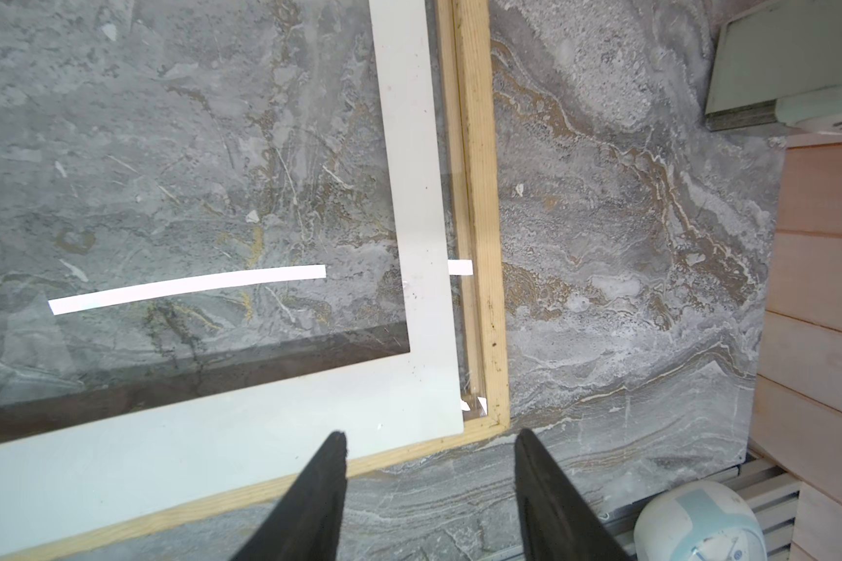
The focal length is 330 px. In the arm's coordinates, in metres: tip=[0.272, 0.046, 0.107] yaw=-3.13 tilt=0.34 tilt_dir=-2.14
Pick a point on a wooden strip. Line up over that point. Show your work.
Wooden strip: pixel (786, 425)
Spot straight below the gripper: (394, 324)
Gap right in the image ≈ 0.356 m
Gap up in the image ≈ -0.124 m
Image right, in the arm's axes = (cos(yaw), sin(yaw)) = (cos(-3.13), sin(-3.13)) = (-1.000, -0.012)
Image up, in the arm's axes = (-sin(yaw), cos(yaw)) = (0.012, -1.000)
Move = gap right * image right + gap up * image up = 0.356 * (-1.000, -0.012) + (-0.124) * (0.012, -1.000) = (-0.357, 0.120) m
New position = tip + move = (0.272, 0.046) + (-0.357, 0.120) = (-0.085, 0.166) m
Length of the move = sqrt((-0.357)^2 + 0.120^2) = 0.377 m
Lined up before the move (within 0.02 m)? 0.377 >= 0.02, so no
